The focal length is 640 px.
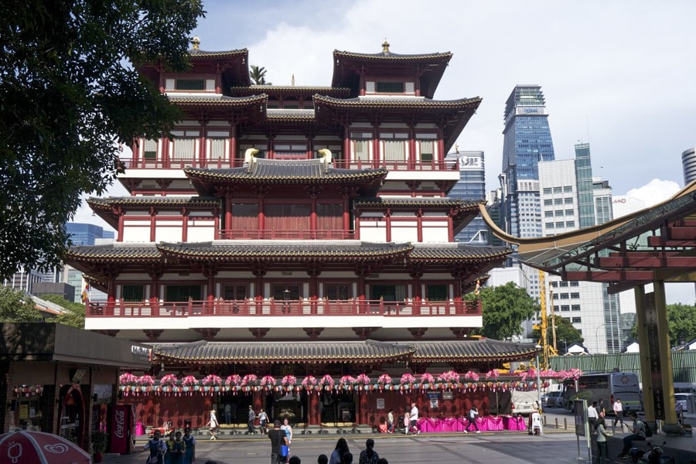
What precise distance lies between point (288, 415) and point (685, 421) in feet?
69.5

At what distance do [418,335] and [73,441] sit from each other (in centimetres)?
2312

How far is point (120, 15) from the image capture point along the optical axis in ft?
52.4

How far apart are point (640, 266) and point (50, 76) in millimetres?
17752

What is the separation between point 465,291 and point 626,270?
28077 mm

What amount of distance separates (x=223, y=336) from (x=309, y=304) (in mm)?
5702

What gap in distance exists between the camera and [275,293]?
40.2 m

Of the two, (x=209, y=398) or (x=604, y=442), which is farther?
(x=209, y=398)

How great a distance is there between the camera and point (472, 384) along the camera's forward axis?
37625mm

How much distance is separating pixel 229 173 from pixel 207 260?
5921 mm

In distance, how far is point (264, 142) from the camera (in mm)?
47688

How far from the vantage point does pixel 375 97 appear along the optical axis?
155 ft

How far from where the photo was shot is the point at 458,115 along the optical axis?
46188mm

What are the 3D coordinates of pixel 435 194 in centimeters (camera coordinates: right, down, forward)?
(628, -268, 4550)

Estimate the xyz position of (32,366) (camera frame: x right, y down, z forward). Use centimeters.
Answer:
(-985, 421, 1984)

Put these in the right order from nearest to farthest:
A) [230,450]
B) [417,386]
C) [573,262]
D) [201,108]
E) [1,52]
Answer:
[1,52]
[573,262]
[230,450]
[417,386]
[201,108]

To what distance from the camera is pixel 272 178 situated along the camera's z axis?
40.4 m

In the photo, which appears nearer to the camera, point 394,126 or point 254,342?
point 254,342

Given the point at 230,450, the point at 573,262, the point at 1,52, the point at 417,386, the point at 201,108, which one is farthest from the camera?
the point at 201,108

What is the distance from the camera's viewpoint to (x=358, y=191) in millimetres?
43938

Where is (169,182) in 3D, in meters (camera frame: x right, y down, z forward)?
(-12.27, -3.43, 43.81)

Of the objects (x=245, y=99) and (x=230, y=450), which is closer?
(x=230, y=450)

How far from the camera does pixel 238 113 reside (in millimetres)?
44375
